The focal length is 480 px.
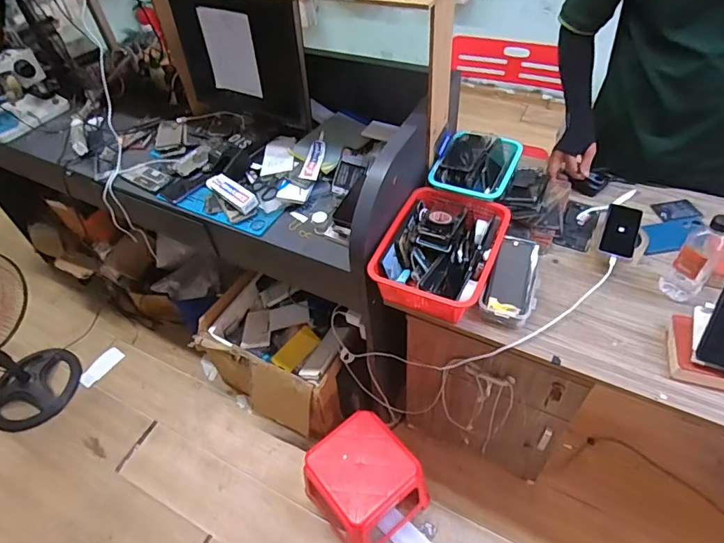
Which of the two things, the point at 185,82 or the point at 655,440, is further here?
the point at 655,440

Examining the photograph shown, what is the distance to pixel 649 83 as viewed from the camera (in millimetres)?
1044

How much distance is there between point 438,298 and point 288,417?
2.439 feet

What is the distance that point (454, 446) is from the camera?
59.18 inches

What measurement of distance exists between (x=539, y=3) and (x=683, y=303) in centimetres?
202.9

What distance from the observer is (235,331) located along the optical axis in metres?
1.581

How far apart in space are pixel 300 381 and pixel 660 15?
1211 mm

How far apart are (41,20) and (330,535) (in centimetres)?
183.6

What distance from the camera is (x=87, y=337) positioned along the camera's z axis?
180.5 cm

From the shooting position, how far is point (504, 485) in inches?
57.14

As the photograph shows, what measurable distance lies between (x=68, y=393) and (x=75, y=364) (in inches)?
4.17

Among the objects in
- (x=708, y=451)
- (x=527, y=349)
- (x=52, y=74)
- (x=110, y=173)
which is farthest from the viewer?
(x=52, y=74)

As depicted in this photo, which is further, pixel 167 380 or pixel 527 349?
pixel 167 380

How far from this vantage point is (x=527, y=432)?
1.195 m

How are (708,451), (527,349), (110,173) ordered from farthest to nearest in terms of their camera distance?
(708,451)
(110,173)
(527,349)

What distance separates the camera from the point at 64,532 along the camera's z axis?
4.587ft

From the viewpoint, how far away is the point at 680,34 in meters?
0.967

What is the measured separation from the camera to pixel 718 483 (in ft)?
4.474

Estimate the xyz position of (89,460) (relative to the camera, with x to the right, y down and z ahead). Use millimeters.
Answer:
(-879, 609, 1537)

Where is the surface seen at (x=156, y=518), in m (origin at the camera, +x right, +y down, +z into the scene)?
(-0.616, 0.737, 1.437)

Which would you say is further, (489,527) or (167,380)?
(167,380)

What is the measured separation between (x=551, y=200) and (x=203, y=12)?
2.976 ft

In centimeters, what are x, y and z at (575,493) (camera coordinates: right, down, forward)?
(61.4, 63.9, 143.2)
